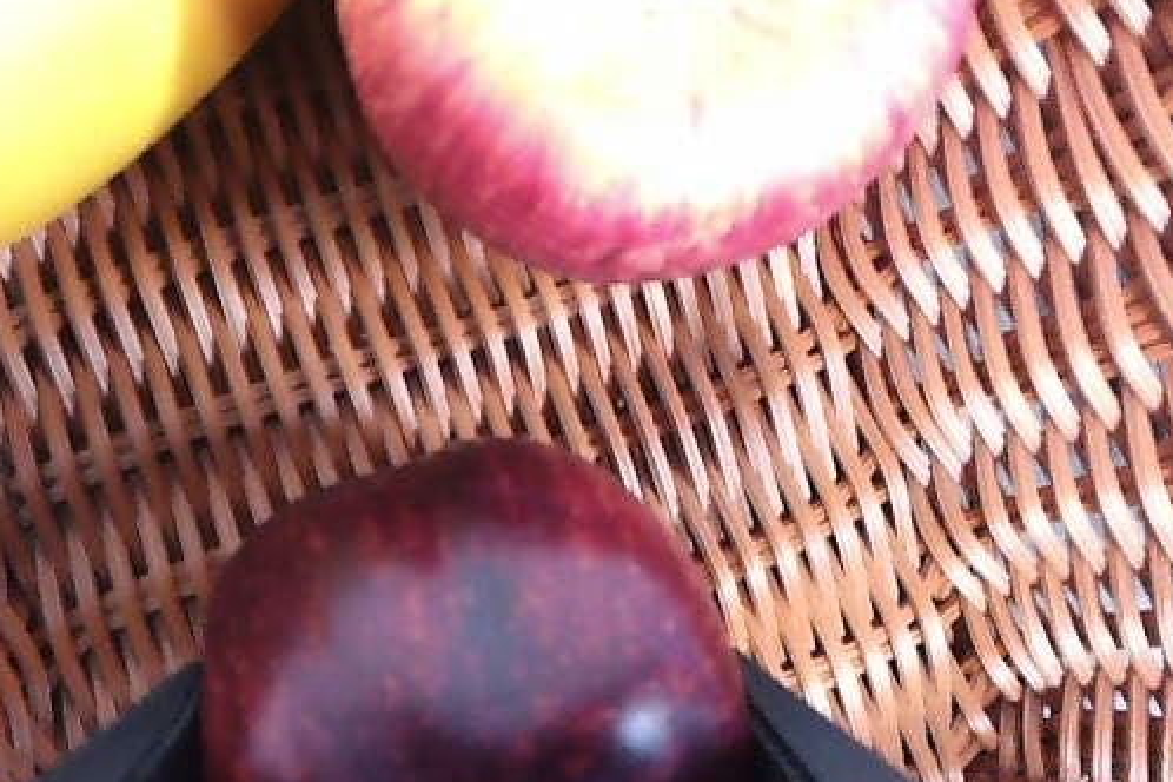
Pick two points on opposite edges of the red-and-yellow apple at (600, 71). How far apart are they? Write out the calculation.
Actual span ≈ 6.0 cm
Opposite edges: (352, 71), (952, 71)
Span in the image = 952 - 352 = 600 px
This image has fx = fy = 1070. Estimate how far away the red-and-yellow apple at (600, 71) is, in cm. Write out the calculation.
Depth = focal length × actual span / span in the image = 1070 × 6.0 / 600 = 10.7 cm
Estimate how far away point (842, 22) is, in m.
0.100
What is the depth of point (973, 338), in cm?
15.0
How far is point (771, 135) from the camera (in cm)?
10.2
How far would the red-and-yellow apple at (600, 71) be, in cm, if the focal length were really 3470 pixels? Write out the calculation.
Depth = focal length × actual span / span in the image = 3470 × 6.0 / 600 = 34.7 cm
